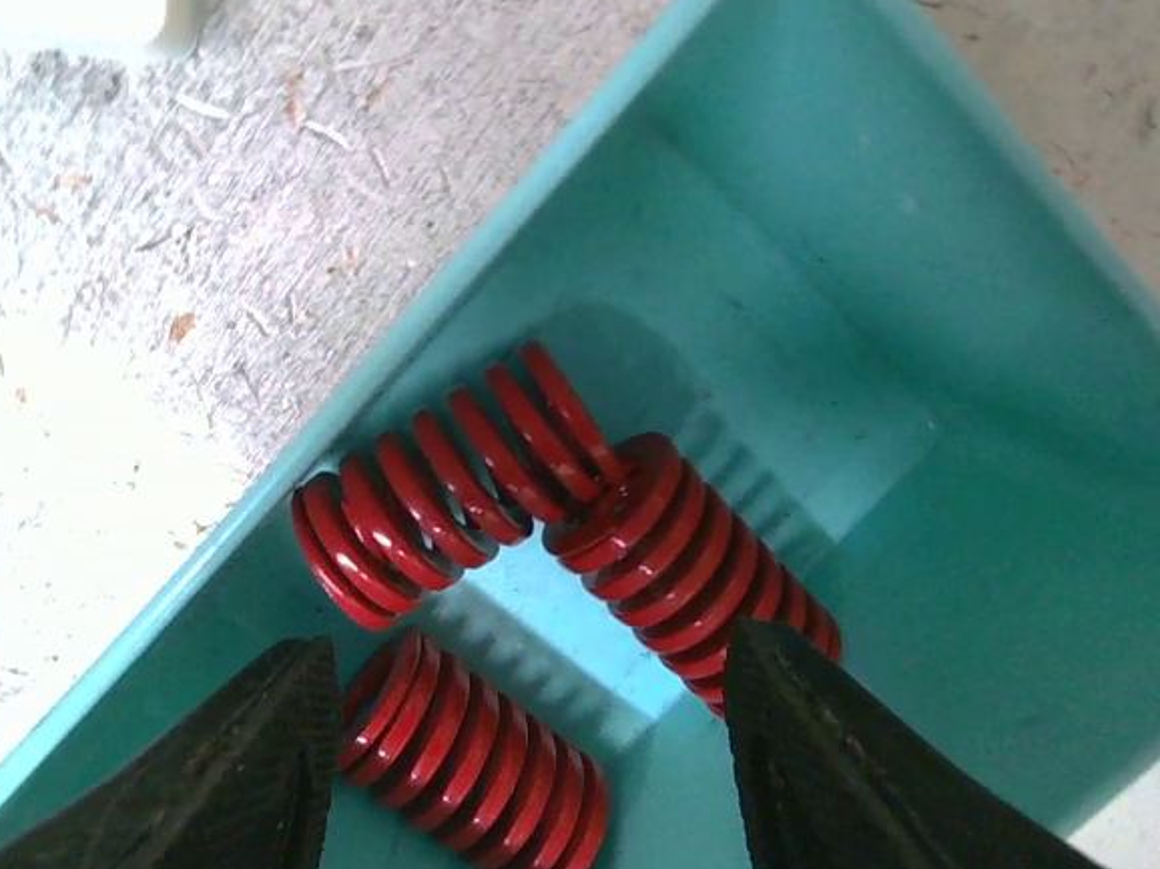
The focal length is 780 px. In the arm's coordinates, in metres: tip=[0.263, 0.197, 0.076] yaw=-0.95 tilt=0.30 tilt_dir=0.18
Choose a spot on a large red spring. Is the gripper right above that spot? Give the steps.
Large red spring: pixel (390, 530)
Where the gripper would land: (492, 545)
Error right in the image: about -0.017 m
Error up in the image: about 0.005 m
Image right, in the arm's axes = (cos(yaw), sin(yaw)) = (cos(-0.95), sin(-0.95)) = (0.582, -0.813)
Image up, in the arm's axes = (-sin(yaw), cos(yaw)) = (0.813, 0.582)
Move = error right * image right + error up * image up = -0.017 * (0.582, -0.813) + 0.005 * (0.813, 0.582) = (-0.006, 0.017) m
Target = tip + move = (0.263, 0.197) + (-0.006, 0.017) = (0.257, 0.214) m
Length of the move = sqrt((-0.006)^2 + 0.017^2) = 0.018 m
Lined up (within 0.02 m)? 0.018 < 0.02, so yes
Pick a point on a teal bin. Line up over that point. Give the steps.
Teal bin: pixel (791, 255)
Where the gripper would land: (492, 545)
Error right in the image: about 0.059 m
Error up in the image: about 0.049 m
Image right, in the arm's axes = (cos(yaw), sin(yaw)) = (cos(-0.95), sin(-0.95)) = (0.582, -0.813)
Image up, in the arm's axes = (-sin(yaw), cos(yaw)) = (0.813, 0.582)
Move = error right * image right + error up * image up = 0.059 * (0.582, -0.813) + 0.049 * (0.813, 0.582) = (0.074, -0.019) m
Target = tip + move = (0.263, 0.197) + (0.074, -0.019) = (0.337, 0.178) m
Length of the move = sqrt(0.074^2 + (-0.019)^2) = 0.076 m
Lined up before the move (within 0.02 m)? 0.076 >= 0.02, so no
